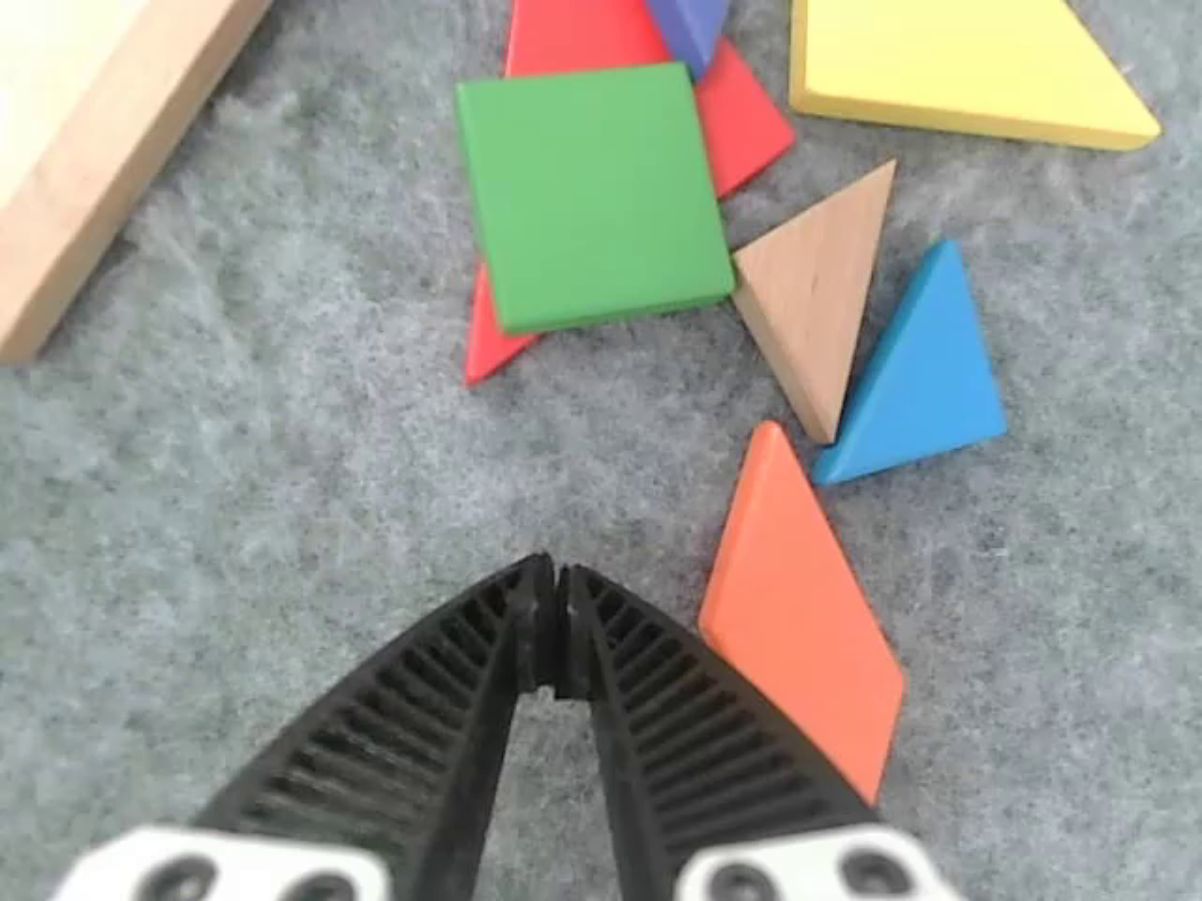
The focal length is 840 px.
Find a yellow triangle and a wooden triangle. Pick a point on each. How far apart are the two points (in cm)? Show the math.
Yellow triangle: pixel (949, 66), depth ≈ 14.5 cm
Wooden triangle: pixel (825, 280), depth ≈ 13.6 cm
Difference across the image ≈ 4.5 cm
Depth difference = 14.5 − 13.6 = 0.9 cm
Distance = √(difference across the image² + depth difference²) = √(4.5² + 0.9²) = 4.6 cm
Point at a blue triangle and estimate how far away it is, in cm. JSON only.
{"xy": [921, 366], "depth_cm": 14.0}
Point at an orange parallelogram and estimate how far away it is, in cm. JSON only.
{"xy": [799, 610], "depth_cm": 13.3}
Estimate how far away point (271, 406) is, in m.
0.128
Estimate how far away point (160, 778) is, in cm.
12.2
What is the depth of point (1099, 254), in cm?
16.0
